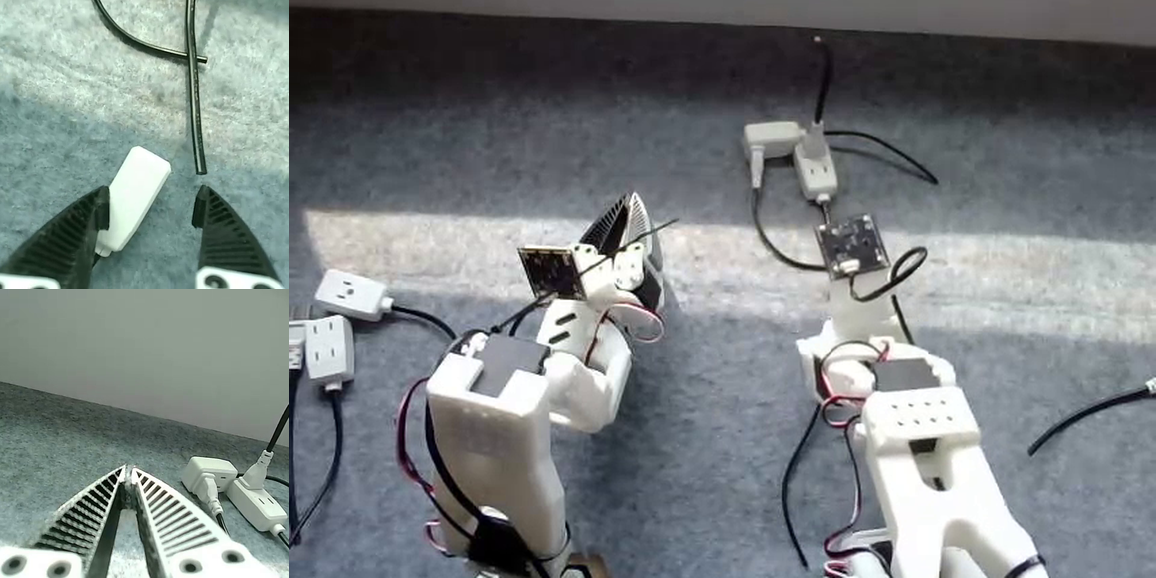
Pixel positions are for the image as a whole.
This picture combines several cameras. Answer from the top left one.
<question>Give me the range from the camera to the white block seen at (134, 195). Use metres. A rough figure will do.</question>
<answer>0.13 metres or so.</answer>
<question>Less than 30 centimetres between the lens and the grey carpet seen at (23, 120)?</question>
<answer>Yes</answer>
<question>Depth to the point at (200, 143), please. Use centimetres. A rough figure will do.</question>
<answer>15 centimetres from the camera.</answer>
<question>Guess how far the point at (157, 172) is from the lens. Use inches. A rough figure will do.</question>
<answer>It's roughly 5 inches from the lens.</answer>
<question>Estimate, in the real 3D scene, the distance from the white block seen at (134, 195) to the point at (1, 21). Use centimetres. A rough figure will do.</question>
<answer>Roughly 12 centimetres.</answer>
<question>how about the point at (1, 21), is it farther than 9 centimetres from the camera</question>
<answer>Yes</answer>
